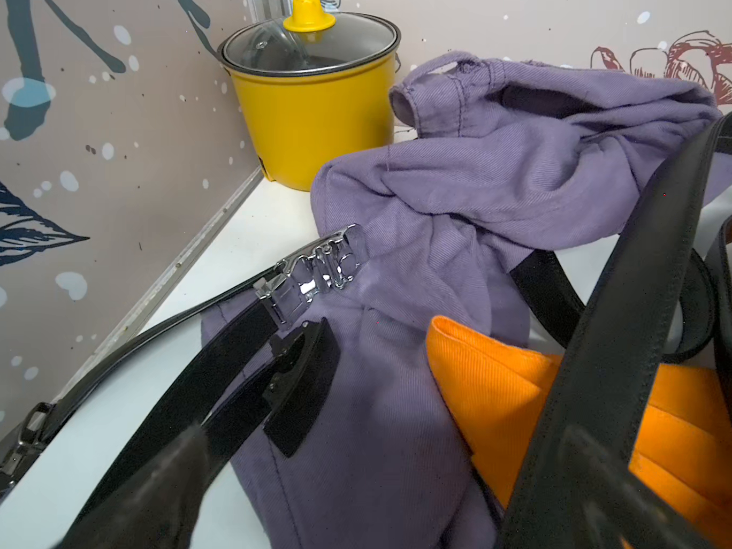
(1) Lateral shift needed to align the end effector with the silver buckle seen at <314, 268>?
Options: right by 46 mm | left by 46 mm
Solution: left by 46 mm
(2) The lilac garment seen at <480, 173> - right of the hand or not?
Options: Yes | No
Solution: Yes
(3) How much more must the gripper move forward for its fingers to be level with the silver buckle seen at <314, 268>?
Options: 325 mm | 472 mm | 154 mm | 224 mm
Solution: 154 mm
